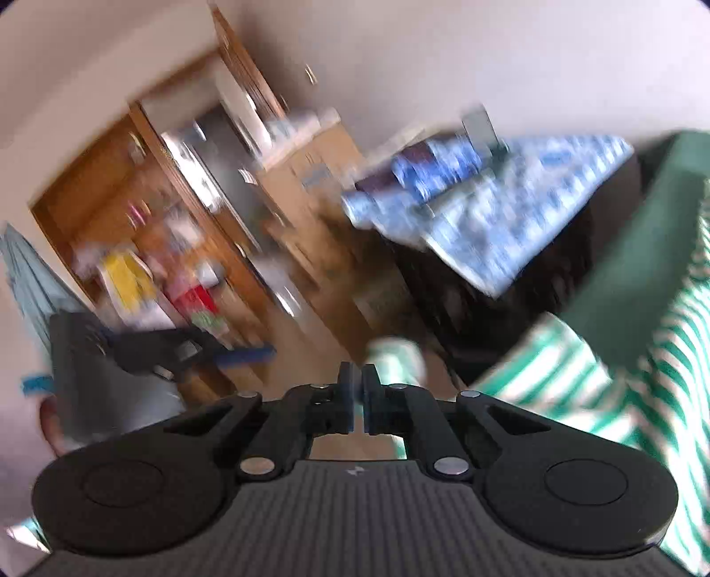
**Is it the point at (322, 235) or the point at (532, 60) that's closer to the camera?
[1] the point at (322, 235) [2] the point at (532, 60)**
[2]

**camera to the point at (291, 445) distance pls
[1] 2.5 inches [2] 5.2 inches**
[1]

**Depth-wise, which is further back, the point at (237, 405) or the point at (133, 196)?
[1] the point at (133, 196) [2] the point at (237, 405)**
[1]

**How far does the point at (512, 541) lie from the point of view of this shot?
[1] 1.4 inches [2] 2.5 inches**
[1]

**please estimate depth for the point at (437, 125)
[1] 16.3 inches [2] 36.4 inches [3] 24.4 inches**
[2]

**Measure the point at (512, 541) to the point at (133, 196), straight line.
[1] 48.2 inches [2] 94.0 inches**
[2]

